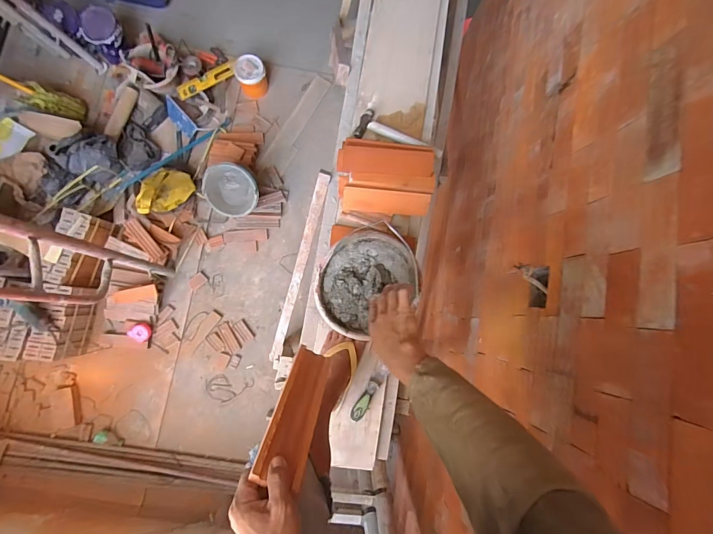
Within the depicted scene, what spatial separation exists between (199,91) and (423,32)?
1.36 meters

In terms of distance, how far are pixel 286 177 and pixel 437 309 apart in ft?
3.67

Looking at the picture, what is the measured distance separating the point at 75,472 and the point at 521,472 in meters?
2.23

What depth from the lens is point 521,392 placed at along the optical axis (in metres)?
0.80

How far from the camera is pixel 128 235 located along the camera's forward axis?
181.8 centimetres

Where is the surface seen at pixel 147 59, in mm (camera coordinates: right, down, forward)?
(-1069, -1060, 1811)

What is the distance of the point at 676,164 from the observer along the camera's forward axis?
52.1 centimetres

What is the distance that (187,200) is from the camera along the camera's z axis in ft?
6.11

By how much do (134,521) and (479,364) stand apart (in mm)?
1842

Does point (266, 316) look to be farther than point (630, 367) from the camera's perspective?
Yes

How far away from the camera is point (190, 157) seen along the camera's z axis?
197.0cm

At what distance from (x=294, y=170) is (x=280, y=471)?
1818 millimetres

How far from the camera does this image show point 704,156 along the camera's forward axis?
0.48m

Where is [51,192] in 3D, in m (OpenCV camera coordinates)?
(-1.505, -0.366, 1.752)

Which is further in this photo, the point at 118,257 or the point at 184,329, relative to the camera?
the point at 184,329

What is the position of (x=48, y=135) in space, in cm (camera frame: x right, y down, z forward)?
(-158.5, -67.7, 182.3)

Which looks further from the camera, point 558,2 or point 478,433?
point 558,2

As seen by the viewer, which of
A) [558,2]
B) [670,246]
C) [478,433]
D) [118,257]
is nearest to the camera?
[478,433]

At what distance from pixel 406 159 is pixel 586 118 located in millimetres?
393

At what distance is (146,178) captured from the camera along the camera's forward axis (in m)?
1.82

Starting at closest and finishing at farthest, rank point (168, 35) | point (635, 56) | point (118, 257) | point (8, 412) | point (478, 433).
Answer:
1. point (478, 433)
2. point (635, 56)
3. point (118, 257)
4. point (8, 412)
5. point (168, 35)

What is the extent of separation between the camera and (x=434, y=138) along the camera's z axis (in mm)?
1388

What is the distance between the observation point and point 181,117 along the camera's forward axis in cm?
189.1
